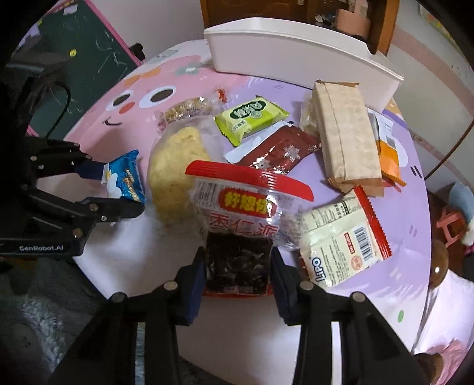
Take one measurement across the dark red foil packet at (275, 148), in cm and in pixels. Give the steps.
Real span ≈ 3.6 cm
Edges: (267, 137), (291, 169)
Span in pixels = sqrt((291 - 267)^2 + (169 - 137)^2) = 40 px
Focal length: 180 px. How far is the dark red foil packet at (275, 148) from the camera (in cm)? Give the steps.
Depth = focal length * real span / span in pixels = 180 * 3.6 / 40 = 16.2 cm
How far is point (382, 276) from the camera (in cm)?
11.1
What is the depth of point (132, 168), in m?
0.144
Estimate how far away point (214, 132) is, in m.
0.184
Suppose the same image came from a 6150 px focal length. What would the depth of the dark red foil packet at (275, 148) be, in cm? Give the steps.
Depth = focal length * real span / span in pixels = 6150 * 3.6 / 40 = 553.5 cm
